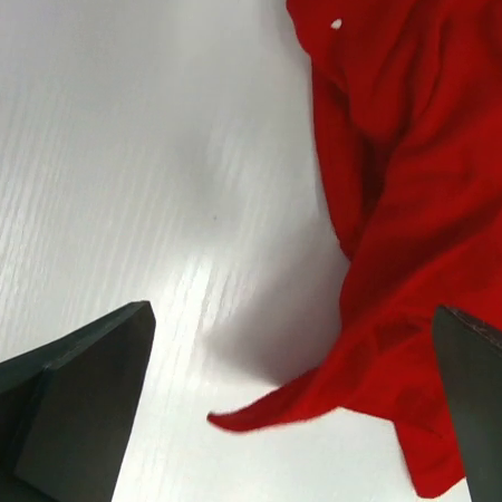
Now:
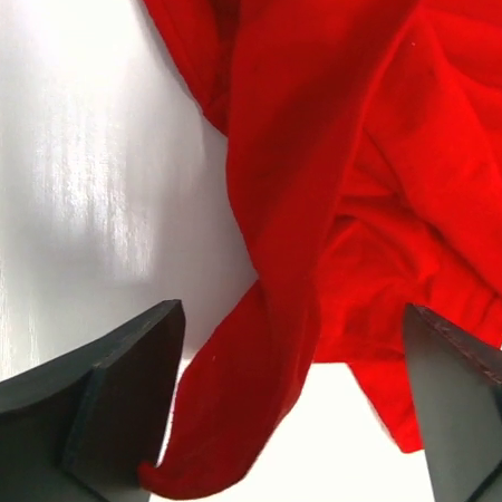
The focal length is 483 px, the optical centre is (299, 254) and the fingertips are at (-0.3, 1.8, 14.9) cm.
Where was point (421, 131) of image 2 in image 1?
[482, 291]
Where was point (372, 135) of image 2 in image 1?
[447, 285]
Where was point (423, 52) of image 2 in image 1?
[496, 244]
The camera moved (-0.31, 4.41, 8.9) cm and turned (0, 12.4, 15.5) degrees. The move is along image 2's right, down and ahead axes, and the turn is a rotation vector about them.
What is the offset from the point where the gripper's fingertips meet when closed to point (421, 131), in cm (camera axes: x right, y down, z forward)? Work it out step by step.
Same point in image 1: (482, 291)
Lens distortion: small
Without the rotation = (482, 291) rotated by (0, -12.4, -15.5) degrees = (374, 255)
Parallax in y = 255 - 131 = 124 px
Pixels from centre = 255 - 254 = 1 px
Depth = (focal length * move down - pixels from centre * move ahead) / parallax = (483 * 4.41 - 1 * 8.9) / 124 = (2130.03 - 8.9) / 124 = 2121.13 / 124 = 17.1 cm
Right of the camera = (x - centre x) * depth / focal length = (421 - 299) * 17.1 / 483 = 4.3 cm
Down from the camera = (y - centre y) * depth / focal length = (131 - 254) * 17.1 / 483 = -4.4 cm
From the fingertips = (right, down, depth) - fingertips = (4.3, -4.4, 17.1) - (-0.3, 1.8, 14.9) = (4.6, -6.2, 2.2) cm
Between the fingers? no
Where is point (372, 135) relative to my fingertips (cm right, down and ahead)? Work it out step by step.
Same point in image 1: (447, 285)
Lens distortion: small
Without the rotation = (447, 285) rotated by (0, -12.4, -15.5) degrees = (342, 258)
Parallax in y = 258 - 135 = 123 px
Pixels from centre = 258 - 254 = 4 px
Depth = (focal length * move down - pixels from centre * move ahead) / parallax = (483 * 4.41 - 4 * 8.9) / 123 = (2130.03 - 35.6) / 123 = 2094.43 / 123 = 17.0 cm
Right of the camera = (x - centre x) * depth / focal length = (372 - 299) * 17.0 / 483 = 2.6 cm
Down from the camera = (y - centre y) * depth / focal length = (135 - 254) * 17.0 / 483 = -4.2 cm
From the fingertips = (right, down, depth) - fingertips = (2.6, -4.2, 17.0) - (-0.3, 1.8, 14.9) = (2.9, -6.0, 2.1) cm
Between the fingers? no
